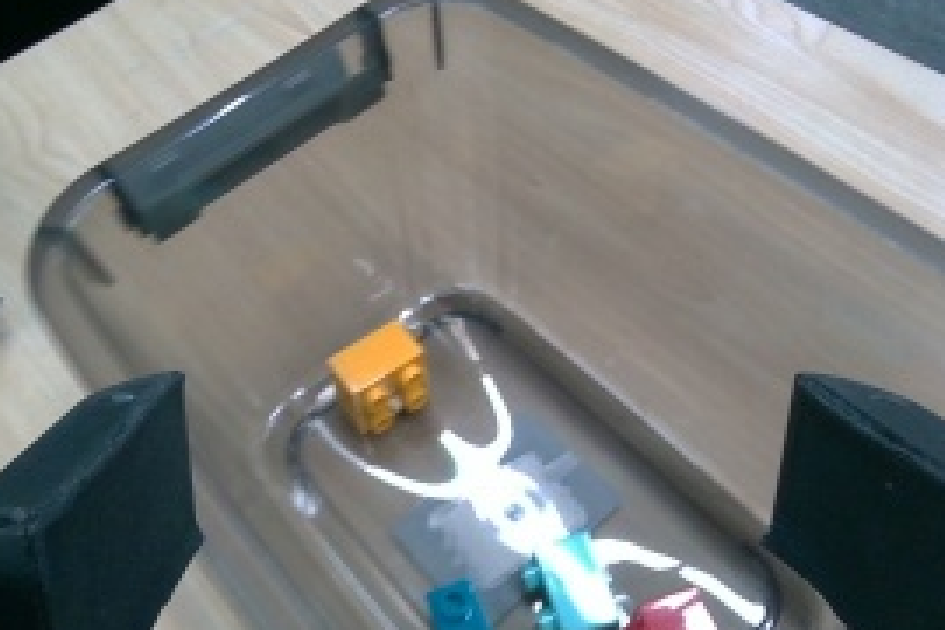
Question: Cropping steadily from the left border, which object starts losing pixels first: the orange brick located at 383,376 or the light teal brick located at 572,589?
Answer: The orange brick

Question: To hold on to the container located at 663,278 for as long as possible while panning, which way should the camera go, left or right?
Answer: Right

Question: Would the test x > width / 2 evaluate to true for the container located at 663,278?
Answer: Yes

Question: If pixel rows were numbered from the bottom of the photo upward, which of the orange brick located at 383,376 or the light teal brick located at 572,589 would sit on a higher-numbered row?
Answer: The orange brick

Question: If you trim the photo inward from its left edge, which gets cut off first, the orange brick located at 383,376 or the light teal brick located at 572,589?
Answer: The orange brick

